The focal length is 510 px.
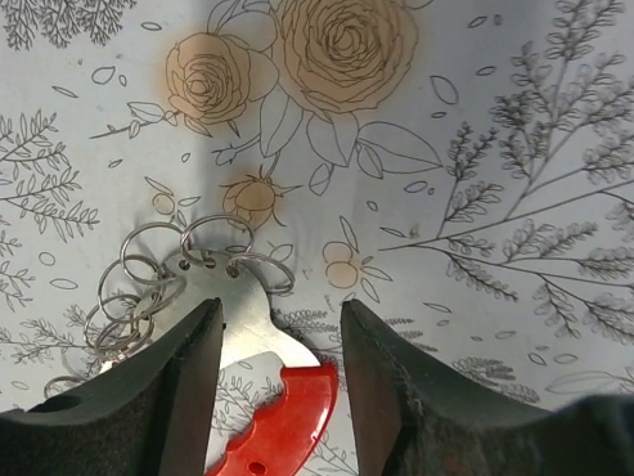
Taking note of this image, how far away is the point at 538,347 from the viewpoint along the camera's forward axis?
0.170m

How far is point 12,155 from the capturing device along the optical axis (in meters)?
0.166

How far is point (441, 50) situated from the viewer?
13.7 centimetres

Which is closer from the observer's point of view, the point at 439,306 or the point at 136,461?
the point at 136,461

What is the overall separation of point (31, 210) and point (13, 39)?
2.27 inches

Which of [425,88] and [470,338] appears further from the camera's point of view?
[470,338]

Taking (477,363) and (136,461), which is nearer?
(136,461)

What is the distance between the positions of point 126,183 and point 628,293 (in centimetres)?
16.2

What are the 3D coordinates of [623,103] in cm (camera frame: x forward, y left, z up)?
(13.7, -8.1, 3.5)

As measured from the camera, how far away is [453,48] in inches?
5.39

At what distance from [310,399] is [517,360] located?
0.073 metres

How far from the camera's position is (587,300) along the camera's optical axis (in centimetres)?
16.1

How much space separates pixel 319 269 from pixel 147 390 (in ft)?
0.310

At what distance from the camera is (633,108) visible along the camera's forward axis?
138 millimetres

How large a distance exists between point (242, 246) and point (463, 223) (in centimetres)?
7.1

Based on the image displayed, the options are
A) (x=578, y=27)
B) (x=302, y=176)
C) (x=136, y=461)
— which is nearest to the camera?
(x=136, y=461)

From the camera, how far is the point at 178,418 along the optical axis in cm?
8.4

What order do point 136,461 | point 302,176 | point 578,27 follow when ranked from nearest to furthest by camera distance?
point 136,461, point 578,27, point 302,176

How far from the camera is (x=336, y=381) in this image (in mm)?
184

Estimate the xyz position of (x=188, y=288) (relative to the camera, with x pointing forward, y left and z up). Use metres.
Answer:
(0.177, 0.046, -0.018)

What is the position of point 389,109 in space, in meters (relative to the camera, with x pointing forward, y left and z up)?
(0.145, -0.020, 0.036)

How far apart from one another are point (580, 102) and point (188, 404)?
125 millimetres

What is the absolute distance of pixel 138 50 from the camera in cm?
14.7
